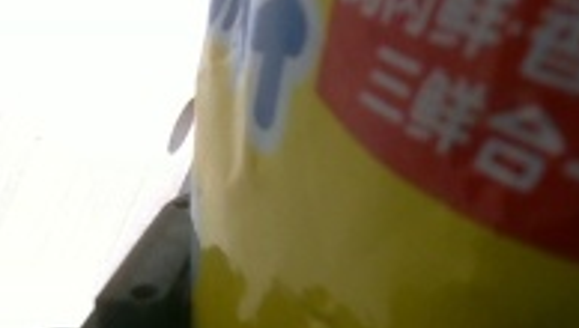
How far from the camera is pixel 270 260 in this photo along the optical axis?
0.227 ft

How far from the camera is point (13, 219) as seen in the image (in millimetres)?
278

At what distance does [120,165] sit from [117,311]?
0.879 feet

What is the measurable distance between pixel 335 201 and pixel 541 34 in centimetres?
2.4

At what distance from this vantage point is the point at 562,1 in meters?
0.047

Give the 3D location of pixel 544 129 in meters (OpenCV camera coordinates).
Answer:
(0.020, -0.003, 0.050)

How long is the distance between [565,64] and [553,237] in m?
0.014

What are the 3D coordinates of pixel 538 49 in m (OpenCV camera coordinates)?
(0.019, -0.009, 0.049)

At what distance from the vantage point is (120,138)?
33.0 cm

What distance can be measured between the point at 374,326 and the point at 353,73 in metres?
0.024

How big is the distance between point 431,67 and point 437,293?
0.019 m

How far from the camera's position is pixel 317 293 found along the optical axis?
65 mm

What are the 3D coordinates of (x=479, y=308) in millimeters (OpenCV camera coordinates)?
(16, 12, 53)

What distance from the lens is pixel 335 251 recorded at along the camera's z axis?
2.46 inches

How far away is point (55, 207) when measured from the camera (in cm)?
30.5

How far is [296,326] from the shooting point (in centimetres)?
6.7

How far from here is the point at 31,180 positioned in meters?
0.275

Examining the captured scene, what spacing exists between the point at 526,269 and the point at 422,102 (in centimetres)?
1.6
